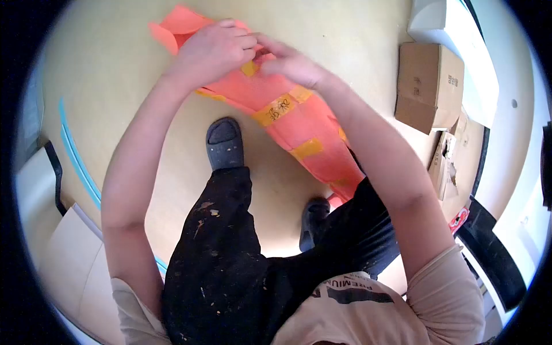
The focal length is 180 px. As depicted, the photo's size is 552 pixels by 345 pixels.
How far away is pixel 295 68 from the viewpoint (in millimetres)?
227

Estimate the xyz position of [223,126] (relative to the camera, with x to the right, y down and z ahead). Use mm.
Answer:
(-170, -109, 456)

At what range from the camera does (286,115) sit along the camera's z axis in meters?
0.394

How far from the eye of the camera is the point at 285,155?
0.614 metres

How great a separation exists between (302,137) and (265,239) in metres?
0.506

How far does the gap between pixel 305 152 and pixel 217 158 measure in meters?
0.242

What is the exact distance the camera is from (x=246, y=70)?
0.310 meters

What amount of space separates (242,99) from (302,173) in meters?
0.374

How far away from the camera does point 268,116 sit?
392 mm

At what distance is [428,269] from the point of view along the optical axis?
129 mm

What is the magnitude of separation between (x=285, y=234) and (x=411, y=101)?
28.32 inches

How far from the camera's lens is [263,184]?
0.627 metres

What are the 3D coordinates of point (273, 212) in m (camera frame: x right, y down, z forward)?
(-0.049, 0.179, 0.685)

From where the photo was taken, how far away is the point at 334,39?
0.411 meters

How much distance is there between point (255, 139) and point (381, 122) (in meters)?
0.408

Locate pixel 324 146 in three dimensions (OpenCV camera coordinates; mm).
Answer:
(99, -51, 444)

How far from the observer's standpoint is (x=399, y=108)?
49.4cm
